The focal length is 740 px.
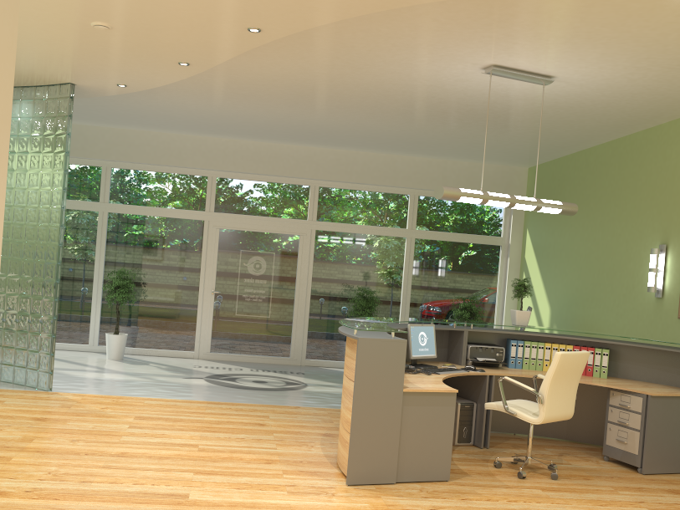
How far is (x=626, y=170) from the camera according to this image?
364 inches

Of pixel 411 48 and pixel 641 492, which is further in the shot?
pixel 411 48

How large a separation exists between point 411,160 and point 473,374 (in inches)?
231

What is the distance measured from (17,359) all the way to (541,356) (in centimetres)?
568

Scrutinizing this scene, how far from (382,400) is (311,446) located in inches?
51.0

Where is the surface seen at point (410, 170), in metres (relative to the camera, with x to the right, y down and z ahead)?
(1.13, -1.37, 12.08)

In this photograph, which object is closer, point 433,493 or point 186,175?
point 433,493

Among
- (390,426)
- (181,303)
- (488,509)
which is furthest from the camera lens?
(181,303)

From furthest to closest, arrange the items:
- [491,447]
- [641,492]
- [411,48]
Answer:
[491,447], [411,48], [641,492]

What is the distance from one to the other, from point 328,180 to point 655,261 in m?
5.30

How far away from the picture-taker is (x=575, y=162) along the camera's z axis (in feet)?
35.0

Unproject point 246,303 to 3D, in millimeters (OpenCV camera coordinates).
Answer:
(-1500, 784, 11801)

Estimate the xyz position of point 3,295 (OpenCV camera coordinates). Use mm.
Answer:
(-3816, 459, 8276)

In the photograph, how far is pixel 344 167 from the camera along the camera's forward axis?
1193 cm

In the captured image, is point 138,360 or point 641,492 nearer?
point 641,492

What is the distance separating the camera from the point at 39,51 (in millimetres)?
6805

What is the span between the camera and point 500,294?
12.4 metres

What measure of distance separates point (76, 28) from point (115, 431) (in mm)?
3404

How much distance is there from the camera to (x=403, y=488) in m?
5.37

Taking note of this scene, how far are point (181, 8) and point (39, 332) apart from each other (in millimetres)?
4286

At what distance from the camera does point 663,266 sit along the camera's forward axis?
823 cm

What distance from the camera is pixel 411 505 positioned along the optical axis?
4.98 metres

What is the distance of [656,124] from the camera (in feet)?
28.3
